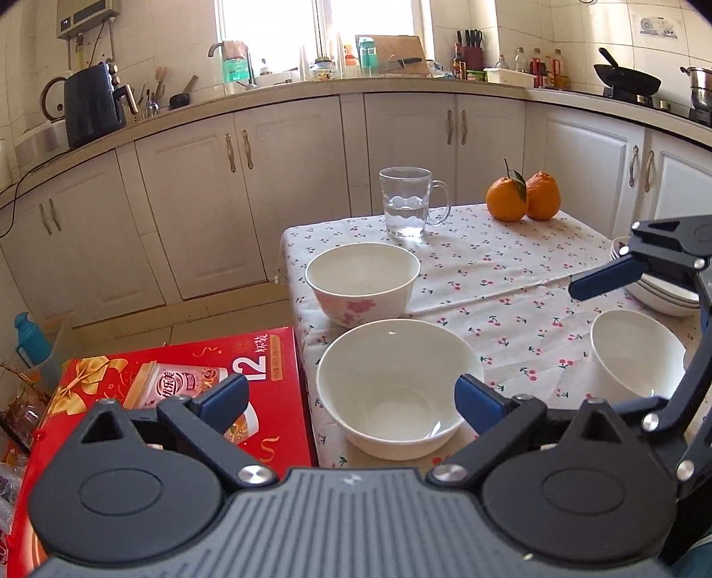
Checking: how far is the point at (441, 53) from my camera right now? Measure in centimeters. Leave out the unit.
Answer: 136.1
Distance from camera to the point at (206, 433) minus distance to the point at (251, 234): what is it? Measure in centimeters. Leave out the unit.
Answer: -112.0
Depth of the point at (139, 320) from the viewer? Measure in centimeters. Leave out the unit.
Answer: 123.4
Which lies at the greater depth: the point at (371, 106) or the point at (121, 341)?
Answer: point at (121, 341)
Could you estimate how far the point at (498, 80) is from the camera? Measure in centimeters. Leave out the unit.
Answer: 110.2
